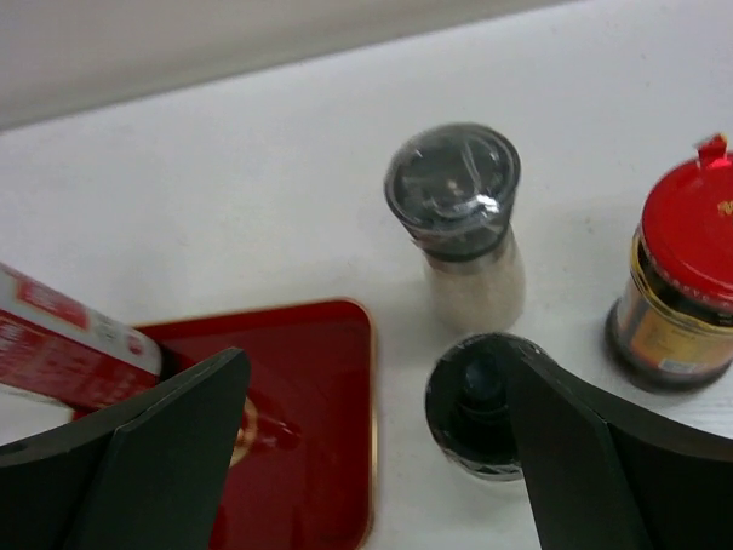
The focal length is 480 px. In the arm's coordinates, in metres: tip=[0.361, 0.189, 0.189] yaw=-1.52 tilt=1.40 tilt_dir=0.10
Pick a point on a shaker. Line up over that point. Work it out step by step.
Shaker: at (453, 176)
Going straight down, the gripper lands at: (418, 409)
Gap right in the picture: about 0.028 m
Gap up in the picture: about 0.095 m
Picture right, in the arm's axes = (cos(yaw), sin(yaw)) = (cos(-1.52), sin(-1.52)) = (0.051, -0.999)
Picture up, in the arm's axes = (-sin(yaw), cos(yaw)) = (0.999, 0.051)
Move = gap right * picture right + gap up * picture up = 0.028 * (0.051, -0.999) + 0.095 * (0.999, 0.051) = (0.096, -0.023) m
Target = tip + move = (0.361, 0.189) + (0.096, -0.023) = (0.457, 0.166) m
Distance to move = sqrt(0.096^2 + (-0.023)^2) = 0.099 m
Already lined up (within 0.02 m)? 0.099 >= 0.02, so no
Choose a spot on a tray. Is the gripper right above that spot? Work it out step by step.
Tray: at (297, 505)
Going straight down, the gripper lands at: (418, 409)
Gap right in the picture: about -0.103 m
Gap up in the picture: about -0.023 m
Picture right, in the arm's axes = (cos(yaw), sin(yaw)) = (cos(-1.52), sin(-1.52)) = (0.051, -0.999)
Picture up, in the arm's axes = (-sin(yaw), cos(yaw)) = (0.999, 0.051)
Move = gap right * picture right + gap up * picture up = -0.103 * (0.051, -0.999) + (-0.023) * (0.999, 0.051) = (-0.028, 0.102) m
Target = tip + move = (0.361, 0.189) + (-0.028, 0.102) = (0.333, 0.291) m
Distance to move = sqrt((-0.028)^2 + 0.102^2) = 0.106 m
Lined up (within 0.02 m)? 0.106 >= 0.02, so no
